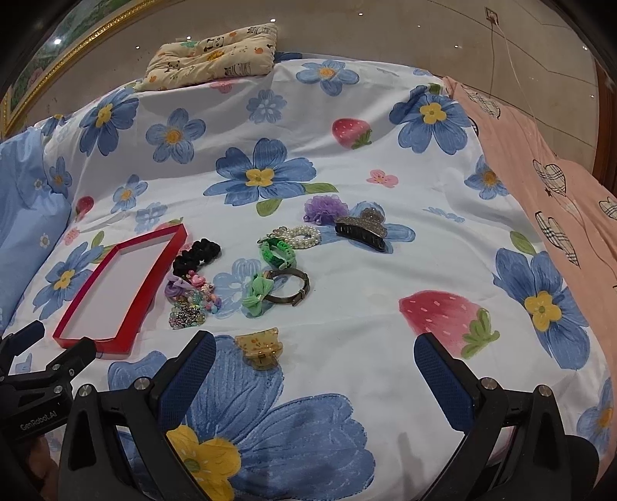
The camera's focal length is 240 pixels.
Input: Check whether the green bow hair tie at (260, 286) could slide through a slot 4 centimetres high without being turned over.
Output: yes
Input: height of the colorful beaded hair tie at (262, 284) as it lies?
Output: roughly 2.1 centimetres
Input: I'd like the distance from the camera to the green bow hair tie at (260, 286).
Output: roughly 26.7 centimetres
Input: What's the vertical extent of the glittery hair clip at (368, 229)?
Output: roughly 3.4 centimetres
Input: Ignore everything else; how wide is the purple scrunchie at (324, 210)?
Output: roughly 7.7 centimetres
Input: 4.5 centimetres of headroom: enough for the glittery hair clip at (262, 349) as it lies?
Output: yes
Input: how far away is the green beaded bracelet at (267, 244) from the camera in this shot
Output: roughly 35.8 centimetres
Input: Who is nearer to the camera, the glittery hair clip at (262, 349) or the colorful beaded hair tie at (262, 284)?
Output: the glittery hair clip
